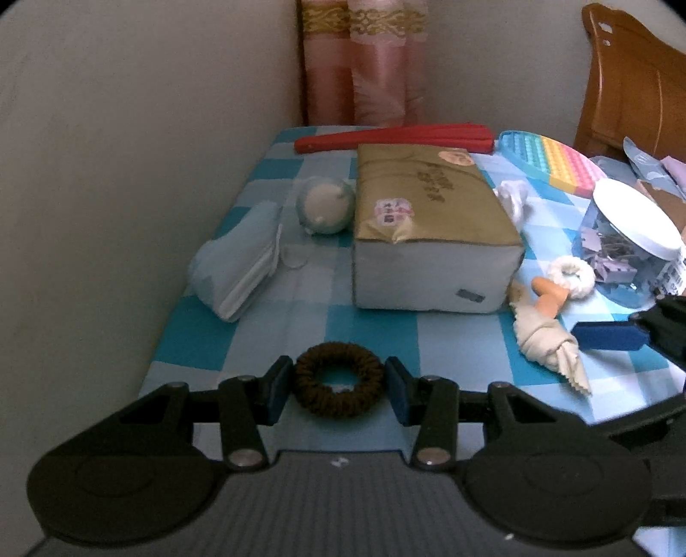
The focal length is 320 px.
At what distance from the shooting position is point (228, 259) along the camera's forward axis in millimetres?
194

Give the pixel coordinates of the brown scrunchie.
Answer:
(338, 380)

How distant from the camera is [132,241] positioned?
0.157m

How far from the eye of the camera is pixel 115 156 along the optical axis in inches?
5.10

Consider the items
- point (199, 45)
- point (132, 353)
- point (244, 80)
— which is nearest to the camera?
point (132, 353)

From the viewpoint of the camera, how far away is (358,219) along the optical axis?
166mm

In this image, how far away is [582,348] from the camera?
16.5 cm

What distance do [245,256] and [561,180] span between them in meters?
0.386

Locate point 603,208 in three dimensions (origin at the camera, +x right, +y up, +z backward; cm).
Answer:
(20.6, 6.2, -18.1)

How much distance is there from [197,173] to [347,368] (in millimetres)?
187

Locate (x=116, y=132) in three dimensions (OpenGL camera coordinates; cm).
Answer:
(-12.0, 8.4, -12.6)

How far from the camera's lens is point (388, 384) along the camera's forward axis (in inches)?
5.26

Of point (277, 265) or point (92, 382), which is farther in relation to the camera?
point (277, 265)

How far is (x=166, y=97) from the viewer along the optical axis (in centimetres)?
16.2

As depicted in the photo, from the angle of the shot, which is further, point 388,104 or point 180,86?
point 388,104

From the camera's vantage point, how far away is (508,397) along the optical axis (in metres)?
0.083

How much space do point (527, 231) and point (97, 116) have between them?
0.334 metres

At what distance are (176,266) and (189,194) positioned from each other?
0.185 ft

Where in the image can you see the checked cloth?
(377, 329)
